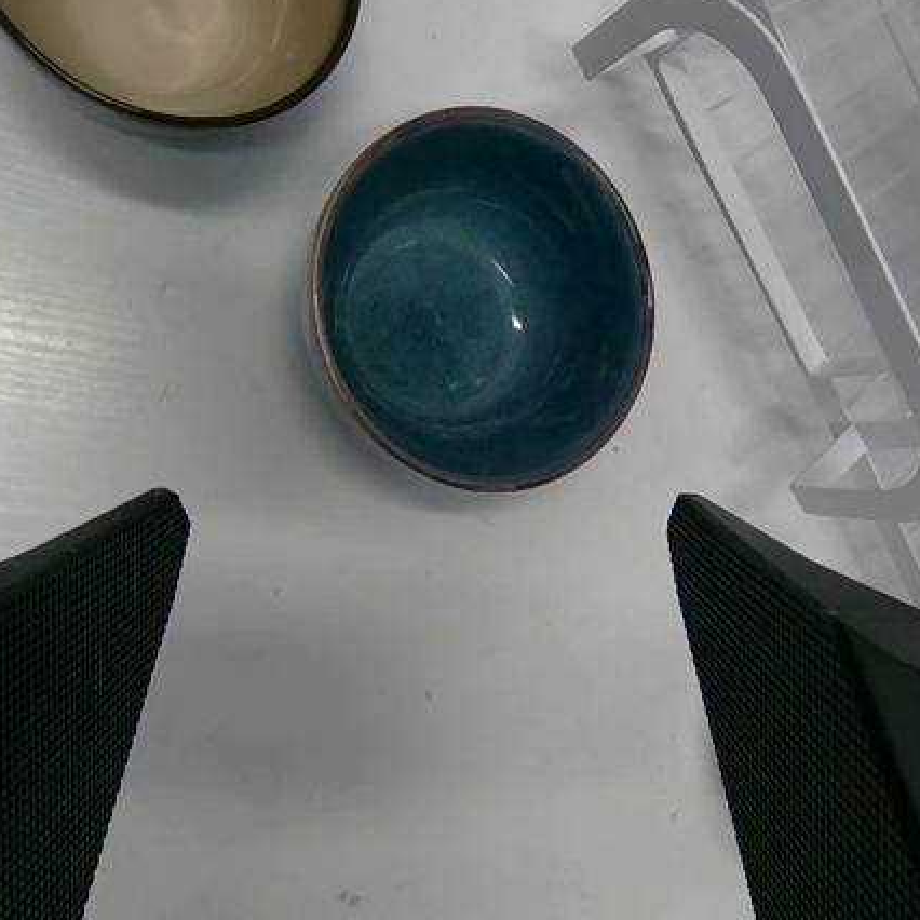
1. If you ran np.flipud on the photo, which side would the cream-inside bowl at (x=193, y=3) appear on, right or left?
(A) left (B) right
(A) left
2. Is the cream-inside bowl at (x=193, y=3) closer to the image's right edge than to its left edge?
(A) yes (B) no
(B) no
